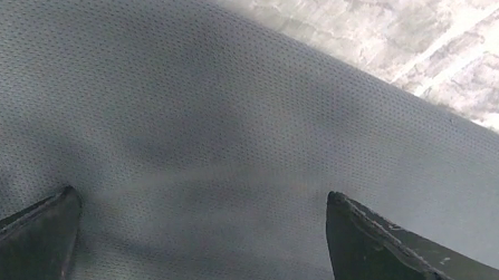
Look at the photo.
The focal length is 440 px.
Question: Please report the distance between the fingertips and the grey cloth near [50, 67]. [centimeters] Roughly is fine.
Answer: That's about 6 cm.

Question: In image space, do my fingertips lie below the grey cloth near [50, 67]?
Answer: Yes.

